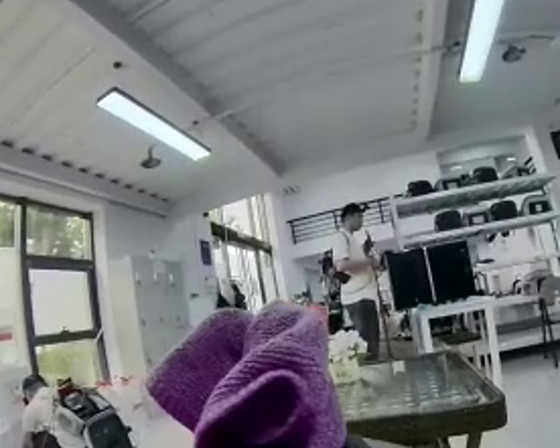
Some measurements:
**Question:** Of point (x=76, y=55) and point (x=414, y=59), which lies nearer to the camera?
**Answer:** Point (x=76, y=55) is closer to the camera.

**Question:** What's the distance from my viewpoint to point (x=116, y=146)?
**Answer:** It's roughly 3.34 metres from the lens.

**Question:** Work out how far point (x=366, y=27) is from the camera's viewpoint.
**Answer:** 2.28 metres.

**Question:** From the viewpoint of this shot, is point (x=542, y=187) under 1.8 metres away? True or false?
**Answer:** False.

**Question:** From where this photo was taken, how far away is point (x=317, y=92)?
**Answer:** About 3.04 metres.

**Question:** Camera distance of point (x=544, y=337)?
**Answer:** Somewhere near 2.23 metres.

